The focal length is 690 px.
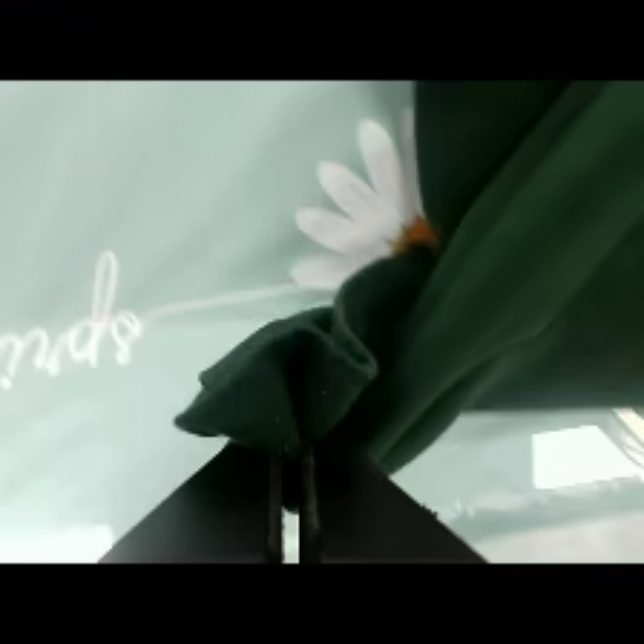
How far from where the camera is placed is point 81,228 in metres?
0.268

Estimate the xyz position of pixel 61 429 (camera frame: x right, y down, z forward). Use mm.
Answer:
(-100, 41, 289)

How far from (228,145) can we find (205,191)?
20mm

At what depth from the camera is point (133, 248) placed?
0.272 meters

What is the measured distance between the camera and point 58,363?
11.08 inches

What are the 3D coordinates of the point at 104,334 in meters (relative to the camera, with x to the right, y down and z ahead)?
(-0.079, 0.001, 0.280)

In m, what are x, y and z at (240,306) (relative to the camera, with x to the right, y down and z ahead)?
(-0.024, -0.011, 0.283)

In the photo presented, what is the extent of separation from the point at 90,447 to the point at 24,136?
5.02 inches

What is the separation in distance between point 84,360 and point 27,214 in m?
0.062

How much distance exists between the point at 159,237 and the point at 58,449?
3.97 inches

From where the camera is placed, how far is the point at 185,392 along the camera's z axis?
291 mm

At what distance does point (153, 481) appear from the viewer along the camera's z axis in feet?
0.984

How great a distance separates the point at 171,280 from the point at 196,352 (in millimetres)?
32

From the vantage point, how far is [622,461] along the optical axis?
0.327 meters

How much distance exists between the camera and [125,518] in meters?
0.304

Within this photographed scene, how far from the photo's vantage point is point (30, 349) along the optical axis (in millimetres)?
279

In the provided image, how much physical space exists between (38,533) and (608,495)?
0.264 metres

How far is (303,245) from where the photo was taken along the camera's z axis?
279mm
